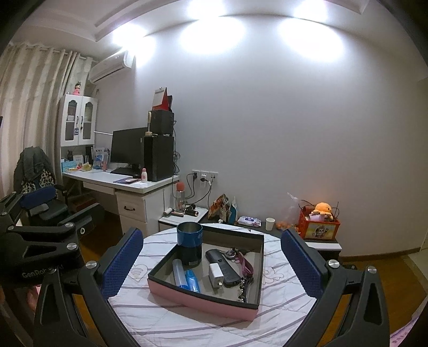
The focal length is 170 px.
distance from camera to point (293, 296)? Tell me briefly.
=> Looks like 28.2cm.
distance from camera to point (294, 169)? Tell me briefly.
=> Looks like 121.6cm.
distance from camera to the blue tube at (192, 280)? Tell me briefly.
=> Looks like 32.6cm.
